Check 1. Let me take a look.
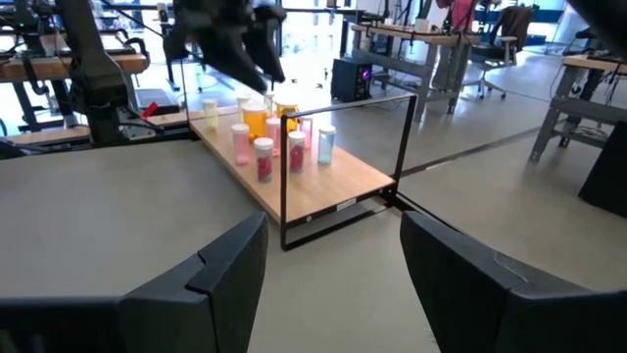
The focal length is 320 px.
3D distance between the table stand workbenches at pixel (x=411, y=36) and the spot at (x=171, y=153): 3.00 meters
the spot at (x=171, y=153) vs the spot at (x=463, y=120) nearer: the spot at (x=171, y=153)
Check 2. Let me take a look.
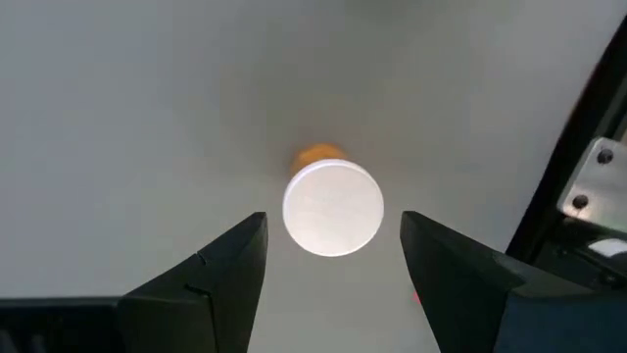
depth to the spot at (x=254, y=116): 0.19 meters
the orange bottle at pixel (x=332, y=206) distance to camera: 0.15 meters
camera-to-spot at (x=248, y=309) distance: 0.08 meters
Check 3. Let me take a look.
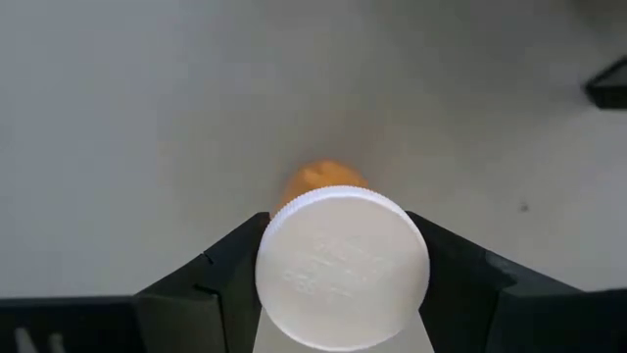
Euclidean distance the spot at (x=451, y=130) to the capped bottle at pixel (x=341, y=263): 0.09 meters
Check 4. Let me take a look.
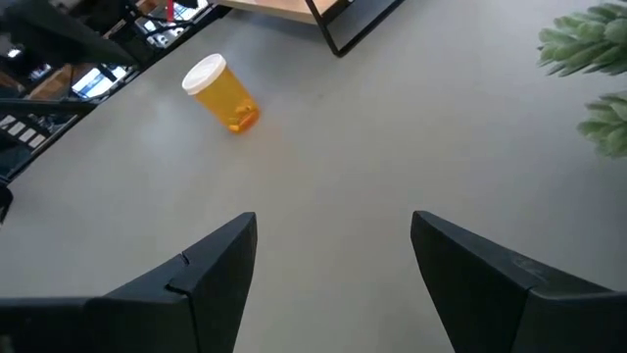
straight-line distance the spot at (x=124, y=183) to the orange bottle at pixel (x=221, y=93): 0.19 meters
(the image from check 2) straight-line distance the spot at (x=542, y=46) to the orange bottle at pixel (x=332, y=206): 0.16 meters
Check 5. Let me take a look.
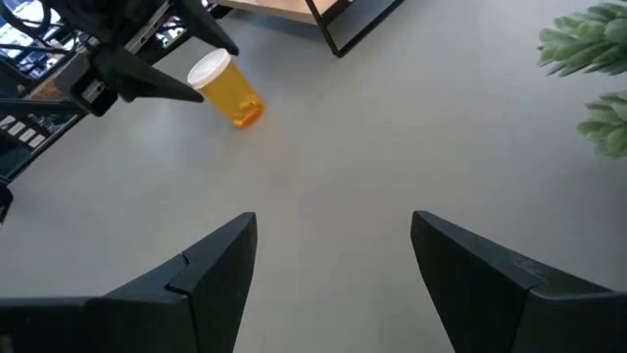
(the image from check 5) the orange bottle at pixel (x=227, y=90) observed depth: 0.29 meters
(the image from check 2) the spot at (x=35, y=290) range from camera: 0.22 meters
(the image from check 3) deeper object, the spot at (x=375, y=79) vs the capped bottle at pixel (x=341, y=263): the spot at (x=375, y=79)
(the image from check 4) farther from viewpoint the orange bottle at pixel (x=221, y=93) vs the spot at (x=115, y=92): the spot at (x=115, y=92)
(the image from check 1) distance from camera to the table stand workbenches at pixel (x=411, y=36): 3.04 meters
